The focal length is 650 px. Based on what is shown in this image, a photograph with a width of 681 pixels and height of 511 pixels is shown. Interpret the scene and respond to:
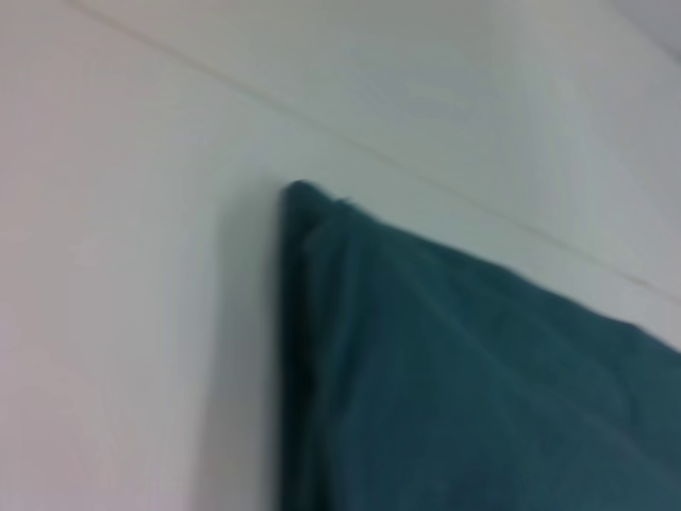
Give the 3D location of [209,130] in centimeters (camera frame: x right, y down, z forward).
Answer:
(-6.4, -6.7, 33.7)

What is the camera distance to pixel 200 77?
35.4 cm

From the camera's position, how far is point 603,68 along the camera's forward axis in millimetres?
797

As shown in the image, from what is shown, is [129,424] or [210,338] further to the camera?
[210,338]

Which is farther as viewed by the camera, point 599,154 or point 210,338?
point 599,154

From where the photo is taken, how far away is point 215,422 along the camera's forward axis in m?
0.26

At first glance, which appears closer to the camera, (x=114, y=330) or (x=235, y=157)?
(x=114, y=330)

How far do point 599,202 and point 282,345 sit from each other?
1.332 ft

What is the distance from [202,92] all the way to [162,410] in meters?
0.18

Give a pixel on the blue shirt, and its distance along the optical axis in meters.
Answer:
[457, 373], 0.298 meters

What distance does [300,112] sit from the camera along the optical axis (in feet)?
1.29

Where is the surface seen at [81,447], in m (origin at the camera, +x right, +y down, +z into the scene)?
(-0.085, 0.064, 0.221)

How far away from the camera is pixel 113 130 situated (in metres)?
0.30

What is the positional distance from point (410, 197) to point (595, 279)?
18.9cm

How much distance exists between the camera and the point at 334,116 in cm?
41.1

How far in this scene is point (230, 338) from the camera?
280 mm

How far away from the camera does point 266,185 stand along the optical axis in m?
0.34

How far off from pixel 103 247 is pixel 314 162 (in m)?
0.15
